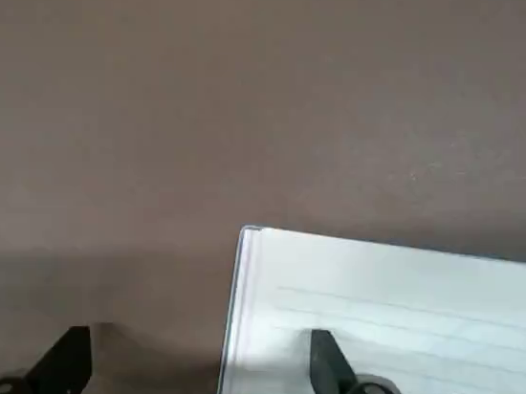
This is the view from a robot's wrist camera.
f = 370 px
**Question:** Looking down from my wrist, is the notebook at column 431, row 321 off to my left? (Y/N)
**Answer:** N

